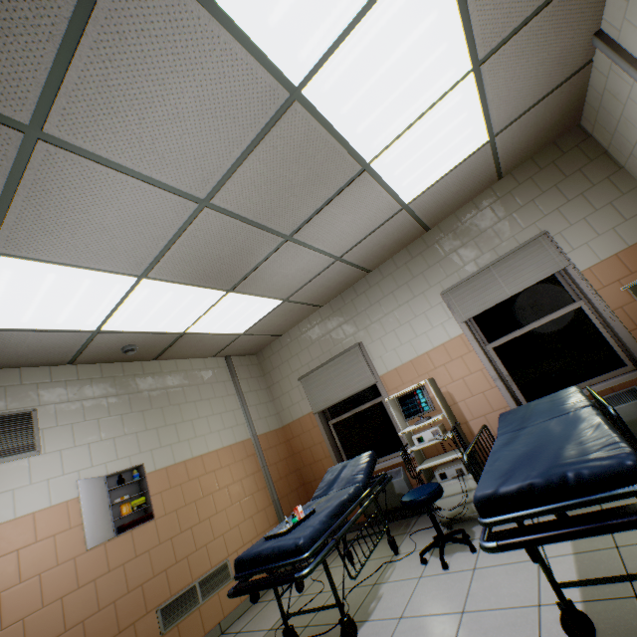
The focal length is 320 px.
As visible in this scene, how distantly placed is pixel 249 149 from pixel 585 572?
3543 mm

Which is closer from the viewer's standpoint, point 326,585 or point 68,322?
point 68,322

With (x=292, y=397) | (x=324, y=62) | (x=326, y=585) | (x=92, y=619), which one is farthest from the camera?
(x=292, y=397)

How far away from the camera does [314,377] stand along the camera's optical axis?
17.4ft

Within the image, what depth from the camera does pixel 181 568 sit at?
3506 mm

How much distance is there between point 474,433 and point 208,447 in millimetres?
3550

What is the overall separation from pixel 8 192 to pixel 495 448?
3.56m

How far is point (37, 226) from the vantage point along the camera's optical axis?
205cm

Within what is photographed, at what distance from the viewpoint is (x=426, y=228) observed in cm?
436

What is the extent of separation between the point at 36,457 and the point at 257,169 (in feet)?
11.3

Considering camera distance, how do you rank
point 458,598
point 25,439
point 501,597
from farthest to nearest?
point 25,439, point 458,598, point 501,597

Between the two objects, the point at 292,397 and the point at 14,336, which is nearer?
the point at 14,336

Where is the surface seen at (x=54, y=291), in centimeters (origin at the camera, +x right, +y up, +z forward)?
(-216, 22, 260)

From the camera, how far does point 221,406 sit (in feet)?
16.4

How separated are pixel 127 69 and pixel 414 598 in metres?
3.97

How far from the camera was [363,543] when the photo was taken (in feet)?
13.6

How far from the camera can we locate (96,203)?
81.5 inches

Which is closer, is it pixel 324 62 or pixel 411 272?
pixel 324 62

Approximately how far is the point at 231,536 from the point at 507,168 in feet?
18.7

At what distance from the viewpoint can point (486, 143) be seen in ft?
10.5

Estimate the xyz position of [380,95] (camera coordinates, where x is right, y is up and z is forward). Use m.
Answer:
(0.43, 1.55, 2.21)

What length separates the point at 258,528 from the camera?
4.41m

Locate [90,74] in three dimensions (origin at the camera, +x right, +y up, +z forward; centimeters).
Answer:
(-107, 114, 149)
